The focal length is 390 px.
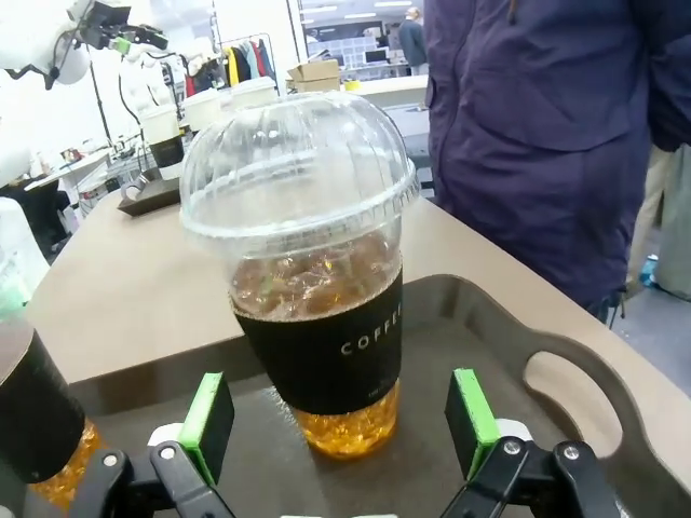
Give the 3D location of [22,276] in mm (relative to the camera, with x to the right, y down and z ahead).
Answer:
(-748, 17, 681)

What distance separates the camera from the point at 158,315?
360mm

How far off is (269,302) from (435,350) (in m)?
0.169

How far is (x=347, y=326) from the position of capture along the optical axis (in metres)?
0.140

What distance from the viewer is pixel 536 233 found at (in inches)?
16.88

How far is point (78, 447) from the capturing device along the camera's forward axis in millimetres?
157

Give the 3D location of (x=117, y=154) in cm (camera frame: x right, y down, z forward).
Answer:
(-160.2, -80.2, 233.2)

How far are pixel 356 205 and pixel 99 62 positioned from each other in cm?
289.9

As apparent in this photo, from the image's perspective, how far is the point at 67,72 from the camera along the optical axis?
579mm

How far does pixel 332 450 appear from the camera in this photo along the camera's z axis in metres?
0.197

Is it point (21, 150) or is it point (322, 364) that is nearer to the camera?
point (322, 364)

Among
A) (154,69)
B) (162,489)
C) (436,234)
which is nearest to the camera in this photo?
(162,489)

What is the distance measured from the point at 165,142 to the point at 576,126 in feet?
2.527

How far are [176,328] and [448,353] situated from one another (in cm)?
24.1

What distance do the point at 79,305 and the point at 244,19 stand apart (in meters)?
4.909

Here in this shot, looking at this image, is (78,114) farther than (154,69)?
No

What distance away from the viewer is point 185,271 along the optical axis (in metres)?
0.432

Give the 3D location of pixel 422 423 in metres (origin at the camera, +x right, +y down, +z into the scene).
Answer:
(0.046, 0.092, 0.218)

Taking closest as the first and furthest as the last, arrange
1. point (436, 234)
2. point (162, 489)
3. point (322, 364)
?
point (162, 489), point (322, 364), point (436, 234)

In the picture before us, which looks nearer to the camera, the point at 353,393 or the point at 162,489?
the point at 162,489

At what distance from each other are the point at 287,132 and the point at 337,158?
0.018 meters

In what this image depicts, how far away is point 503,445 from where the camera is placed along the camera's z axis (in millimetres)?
88

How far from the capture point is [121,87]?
2.005 m
